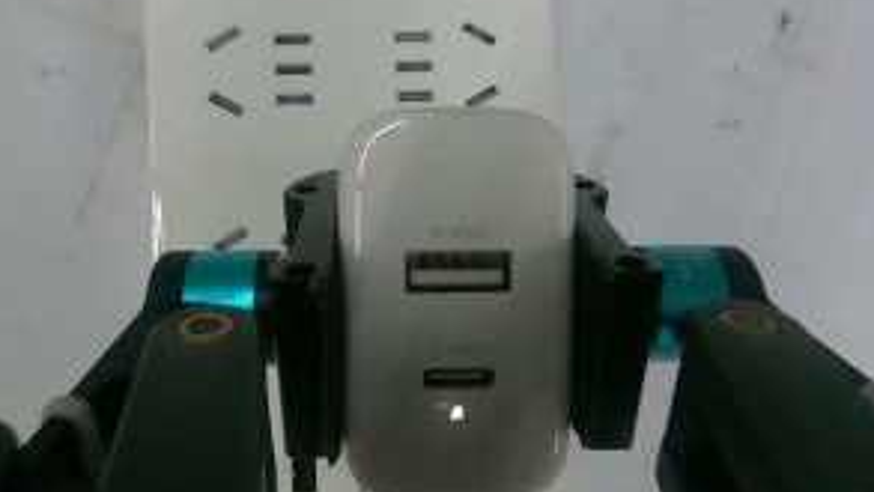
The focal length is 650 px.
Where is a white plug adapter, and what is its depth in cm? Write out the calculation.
Location: (454, 177)
Edge pixels: (347, 307), (568, 307)
Apparent size = 568 - 347 = 221 px
True size: about 3.2 cm
Distance from the camera = focal length * true size / apparent size = 650 * 3.2 / 221 = 9.4 cm
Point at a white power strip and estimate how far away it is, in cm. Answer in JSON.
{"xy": [338, 13], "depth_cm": 13.6}
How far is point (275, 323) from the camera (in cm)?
8.5
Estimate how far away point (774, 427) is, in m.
0.059
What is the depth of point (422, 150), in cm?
9.3
